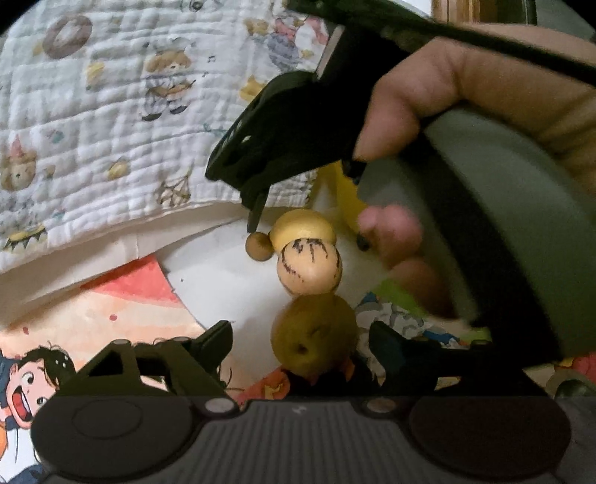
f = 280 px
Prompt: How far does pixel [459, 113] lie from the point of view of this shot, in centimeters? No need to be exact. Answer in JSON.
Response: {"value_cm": 6}

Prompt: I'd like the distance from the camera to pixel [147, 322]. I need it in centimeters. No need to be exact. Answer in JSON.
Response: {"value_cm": 19}

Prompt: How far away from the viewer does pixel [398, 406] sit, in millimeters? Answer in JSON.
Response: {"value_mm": 57}

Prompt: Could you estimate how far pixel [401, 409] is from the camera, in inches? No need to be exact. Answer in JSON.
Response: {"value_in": 2}

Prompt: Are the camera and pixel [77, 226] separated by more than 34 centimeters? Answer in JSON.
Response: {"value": false}

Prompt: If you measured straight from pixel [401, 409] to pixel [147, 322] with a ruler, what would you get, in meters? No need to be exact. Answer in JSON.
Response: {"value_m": 0.20}

